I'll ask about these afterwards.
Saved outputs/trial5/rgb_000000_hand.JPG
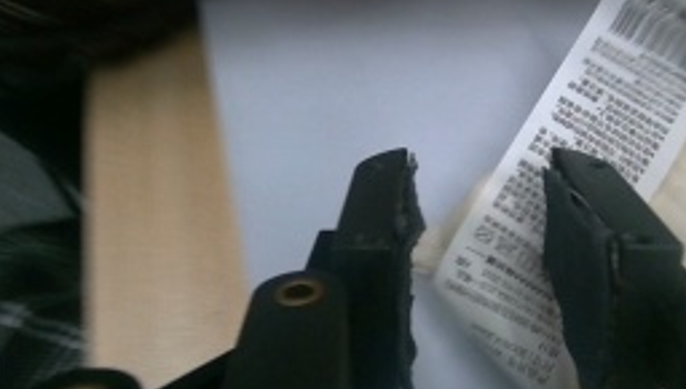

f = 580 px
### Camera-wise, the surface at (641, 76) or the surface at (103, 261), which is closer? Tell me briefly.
Closer: the surface at (641, 76)

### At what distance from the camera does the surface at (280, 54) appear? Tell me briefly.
Maybe 16.6 cm.

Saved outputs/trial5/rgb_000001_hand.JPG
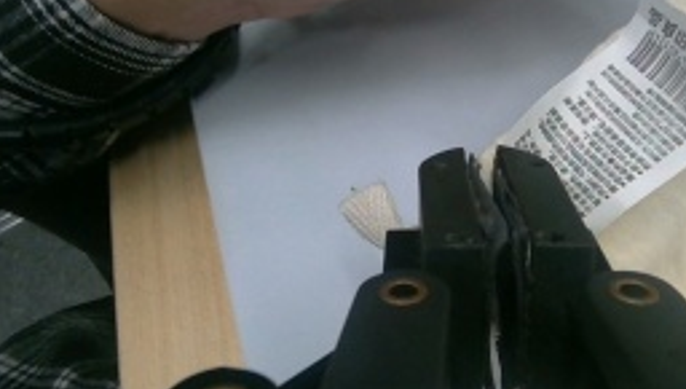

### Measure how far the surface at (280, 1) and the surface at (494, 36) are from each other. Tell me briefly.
About 7.2 cm.

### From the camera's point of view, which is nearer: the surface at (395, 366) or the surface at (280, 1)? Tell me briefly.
The surface at (395, 366) is closest.

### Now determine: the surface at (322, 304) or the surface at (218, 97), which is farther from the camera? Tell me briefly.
The surface at (218, 97) is the more distant one.

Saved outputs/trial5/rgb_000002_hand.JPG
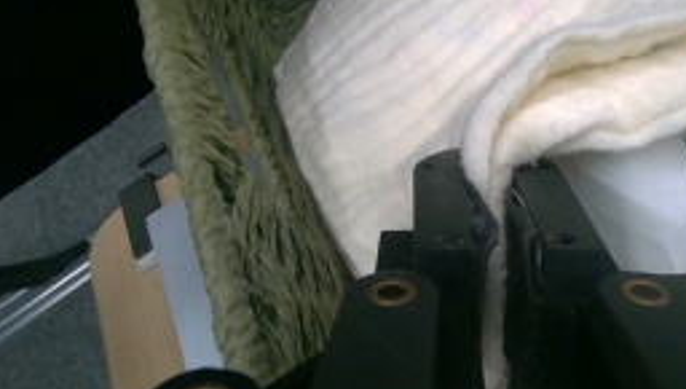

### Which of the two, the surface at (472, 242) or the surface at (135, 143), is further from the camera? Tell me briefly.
The surface at (135, 143) is further.

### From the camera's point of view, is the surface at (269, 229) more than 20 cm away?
No

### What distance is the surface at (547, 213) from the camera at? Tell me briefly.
Estimated at 8.2 cm.

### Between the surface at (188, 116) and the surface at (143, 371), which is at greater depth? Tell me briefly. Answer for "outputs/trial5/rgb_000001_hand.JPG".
The surface at (188, 116), it's more distant.

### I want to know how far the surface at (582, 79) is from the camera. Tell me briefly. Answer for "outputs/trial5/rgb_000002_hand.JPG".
The depth is 10.1 cm.

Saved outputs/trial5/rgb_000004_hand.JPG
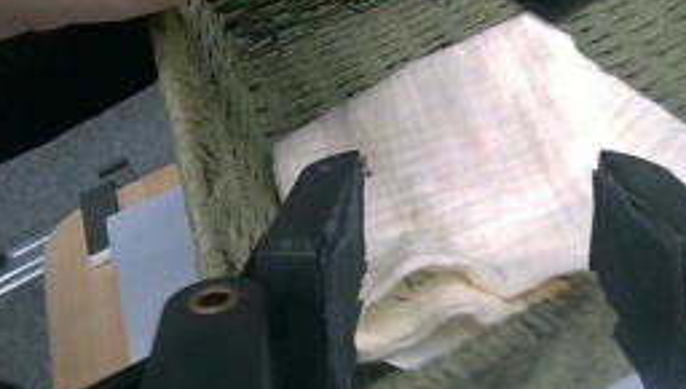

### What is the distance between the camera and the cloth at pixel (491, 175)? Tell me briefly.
That's 25.1 cm.

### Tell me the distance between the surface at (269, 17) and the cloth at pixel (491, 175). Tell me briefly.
Looks like 16.8 cm.

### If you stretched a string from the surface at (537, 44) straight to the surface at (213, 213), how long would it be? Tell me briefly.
Close to 18.0 cm.

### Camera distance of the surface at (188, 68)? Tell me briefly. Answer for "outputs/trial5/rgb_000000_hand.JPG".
17.6 cm from the camera.

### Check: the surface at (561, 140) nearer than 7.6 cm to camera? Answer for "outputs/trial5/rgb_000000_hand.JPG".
No

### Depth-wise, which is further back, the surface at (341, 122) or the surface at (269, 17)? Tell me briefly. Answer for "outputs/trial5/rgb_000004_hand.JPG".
The surface at (269, 17) is further.

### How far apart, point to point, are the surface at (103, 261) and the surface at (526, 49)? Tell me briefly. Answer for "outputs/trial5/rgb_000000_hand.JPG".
12.0 cm

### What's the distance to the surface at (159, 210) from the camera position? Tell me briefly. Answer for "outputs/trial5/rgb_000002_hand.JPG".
About 30.0 cm from the camera.

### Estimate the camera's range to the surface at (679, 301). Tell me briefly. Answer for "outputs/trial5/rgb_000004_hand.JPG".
It's roughly 6.9 cm from the lens.

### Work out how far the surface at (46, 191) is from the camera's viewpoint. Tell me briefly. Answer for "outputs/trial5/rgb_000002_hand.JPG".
Looks like 145.1 cm.

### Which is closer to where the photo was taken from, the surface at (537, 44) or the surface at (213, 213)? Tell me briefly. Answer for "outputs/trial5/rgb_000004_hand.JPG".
The surface at (213, 213) is closer.

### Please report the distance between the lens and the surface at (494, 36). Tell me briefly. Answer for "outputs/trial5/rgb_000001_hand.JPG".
It's 18.8 cm away.

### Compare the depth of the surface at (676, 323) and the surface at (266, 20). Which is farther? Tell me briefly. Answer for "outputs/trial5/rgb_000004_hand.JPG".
The farther one is the surface at (266, 20).

